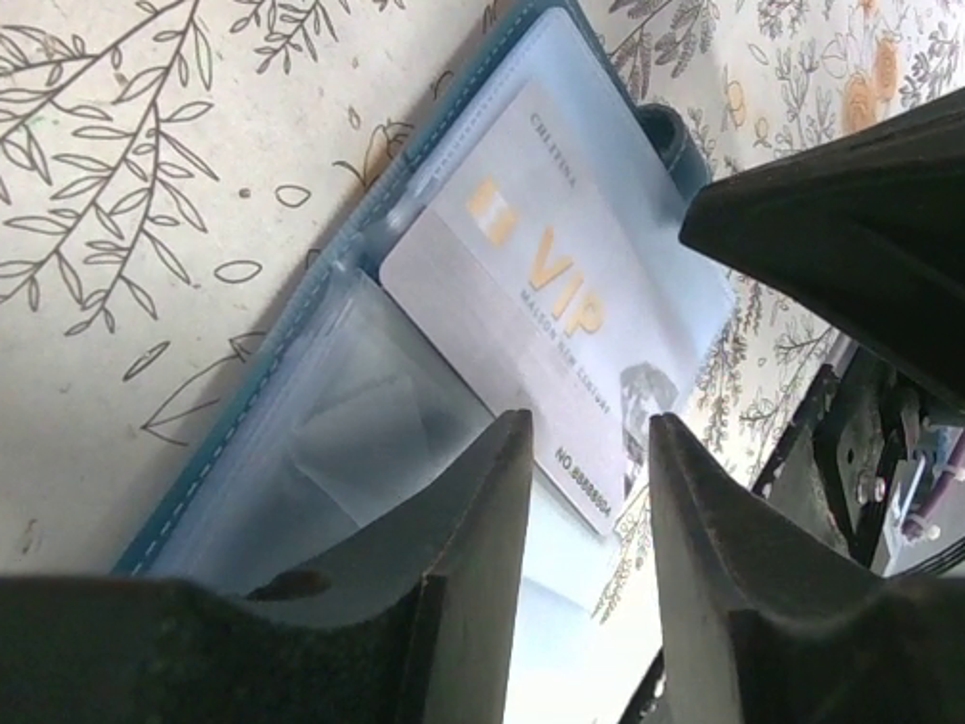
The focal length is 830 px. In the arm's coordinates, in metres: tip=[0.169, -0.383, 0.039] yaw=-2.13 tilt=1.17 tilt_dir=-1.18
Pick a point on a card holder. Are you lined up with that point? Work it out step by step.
Card holder: at (353, 410)
Spot straight below the gripper: (470, 412)
Offset right in the image ~ -0.035 m
Offset up in the image ~ 0.005 m
Image right, in the arm's axes = (cos(yaw), sin(yaw)) = (cos(-2.13), sin(-2.13)) = (-0.531, -0.848)
Image up, in the arm's axes = (-sin(yaw), cos(yaw)) = (0.848, -0.531)
Move = offset right * image right + offset up * image up = -0.035 * (-0.531, -0.848) + 0.005 * (0.848, -0.531) = (0.023, 0.027) m
New position = tip + move = (0.169, -0.383) + (0.023, 0.027) = (0.192, -0.356) m
Length of the move = sqrt(0.023**2 + 0.027**2) = 0.035 m
Lined up (within 0.02 m)? 0.035 >= 0.02, so no
